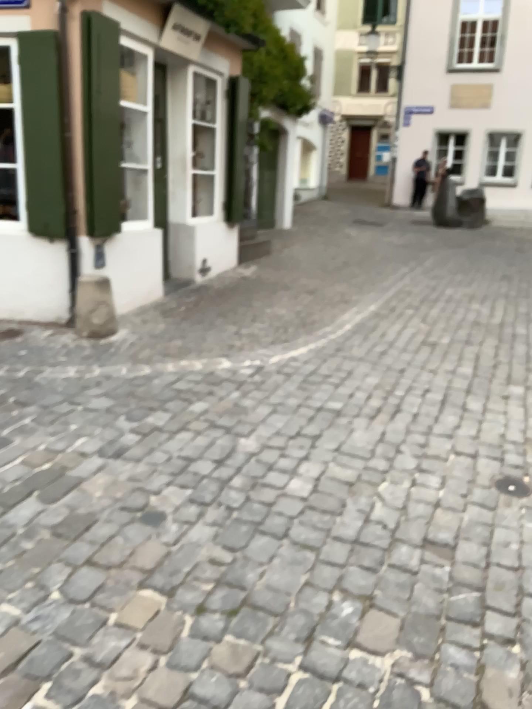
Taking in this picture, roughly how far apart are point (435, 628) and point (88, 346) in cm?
333

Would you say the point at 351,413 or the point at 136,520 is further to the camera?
the point at 351,413

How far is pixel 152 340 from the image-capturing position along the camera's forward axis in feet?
15.5

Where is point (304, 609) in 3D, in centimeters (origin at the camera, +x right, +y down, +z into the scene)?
(13, 89, 206)

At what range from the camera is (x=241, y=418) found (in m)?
3.48

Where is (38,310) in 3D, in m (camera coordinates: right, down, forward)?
(-1.91, -0.35, 4.98)

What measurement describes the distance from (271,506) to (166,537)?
1.59 feet

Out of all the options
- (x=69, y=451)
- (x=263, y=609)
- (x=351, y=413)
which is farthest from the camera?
(x=351, y=413)

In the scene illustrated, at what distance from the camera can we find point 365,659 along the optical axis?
6.11 ft

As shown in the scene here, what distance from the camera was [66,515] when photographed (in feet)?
8.25

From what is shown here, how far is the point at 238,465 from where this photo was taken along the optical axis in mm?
2963

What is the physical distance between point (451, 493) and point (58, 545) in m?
1.75

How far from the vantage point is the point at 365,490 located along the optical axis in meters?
2.79

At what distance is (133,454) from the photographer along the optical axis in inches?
119

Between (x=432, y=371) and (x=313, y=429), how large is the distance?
1478 millimetres

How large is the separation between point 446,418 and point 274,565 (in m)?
1.77

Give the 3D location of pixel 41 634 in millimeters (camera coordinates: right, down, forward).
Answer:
(-715, 894, 1893)

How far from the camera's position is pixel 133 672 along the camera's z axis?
5.79 feet

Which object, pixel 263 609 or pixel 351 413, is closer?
pixel 263 609

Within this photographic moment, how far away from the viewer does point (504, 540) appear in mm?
2486

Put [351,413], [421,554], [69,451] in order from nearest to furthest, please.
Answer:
1. [421,554]
2. [69,451]
3. [351,413]

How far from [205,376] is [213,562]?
1912 millimetres
